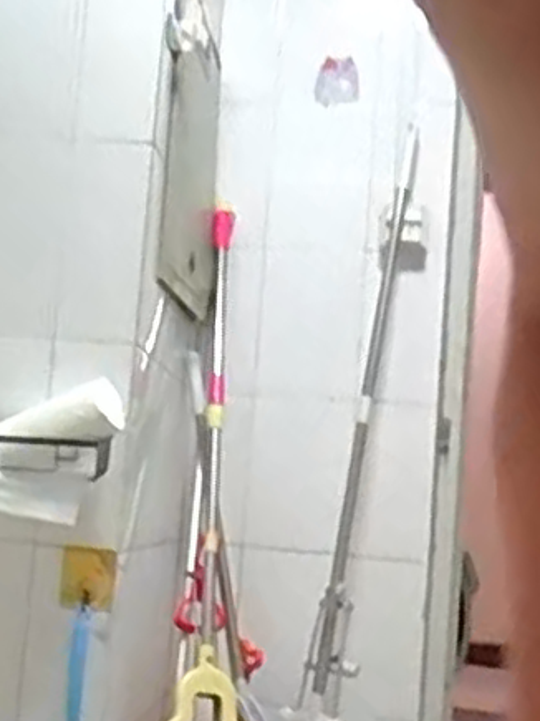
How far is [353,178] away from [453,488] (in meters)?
0.708

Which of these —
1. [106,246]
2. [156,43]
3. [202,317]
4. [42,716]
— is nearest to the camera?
[42,716]

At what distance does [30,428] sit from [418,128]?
1154mm

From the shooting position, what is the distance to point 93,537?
156.7 cm

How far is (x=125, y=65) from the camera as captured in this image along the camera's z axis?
60.52 inches

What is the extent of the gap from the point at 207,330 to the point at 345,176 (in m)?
0.490

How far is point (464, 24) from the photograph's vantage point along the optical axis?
307 mm

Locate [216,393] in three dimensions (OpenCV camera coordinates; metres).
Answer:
(-0.103, 0.063, 1.881)

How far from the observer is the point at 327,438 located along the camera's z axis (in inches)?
85.52

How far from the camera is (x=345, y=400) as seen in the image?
7.218 feet

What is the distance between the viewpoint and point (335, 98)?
7.348 feet

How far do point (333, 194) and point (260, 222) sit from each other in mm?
195

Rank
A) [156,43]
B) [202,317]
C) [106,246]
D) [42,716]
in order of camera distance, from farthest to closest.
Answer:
1. [202,317]
2. [106,246]
3. [156,43]
4. [42,716]

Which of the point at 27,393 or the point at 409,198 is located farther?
the point at 409,198

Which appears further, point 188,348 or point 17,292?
point 188,348

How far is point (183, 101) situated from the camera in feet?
5.714

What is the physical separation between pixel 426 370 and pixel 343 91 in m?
0.661

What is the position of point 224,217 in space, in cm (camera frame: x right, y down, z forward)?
(-9.9, -29.9, 212.2)

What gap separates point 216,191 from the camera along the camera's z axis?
209.1cm

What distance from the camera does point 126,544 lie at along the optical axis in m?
1.704

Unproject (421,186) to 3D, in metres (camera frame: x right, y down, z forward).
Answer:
(0.306, -0.355, 2.117)

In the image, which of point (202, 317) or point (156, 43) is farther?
point (202, 317)

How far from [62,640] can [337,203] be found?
3.943 feet
